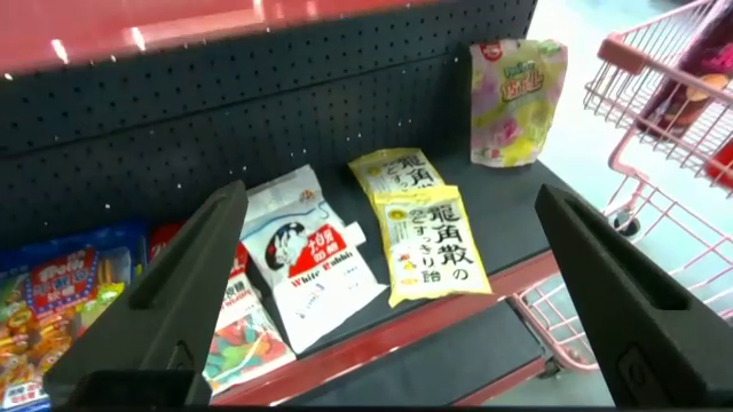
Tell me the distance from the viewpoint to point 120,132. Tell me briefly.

Its depth is about 45.6 cm.

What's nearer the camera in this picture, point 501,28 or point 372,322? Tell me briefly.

Point 372,322, I think.

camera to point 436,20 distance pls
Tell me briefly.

Looks like 53.9 cm.

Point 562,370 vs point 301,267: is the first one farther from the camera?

Yes.

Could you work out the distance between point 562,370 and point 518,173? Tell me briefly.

Around 50.7 cm, point to point.

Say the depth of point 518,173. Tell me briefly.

65.3 cm or so.

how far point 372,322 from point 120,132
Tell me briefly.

The distance is about 39.1 cm.

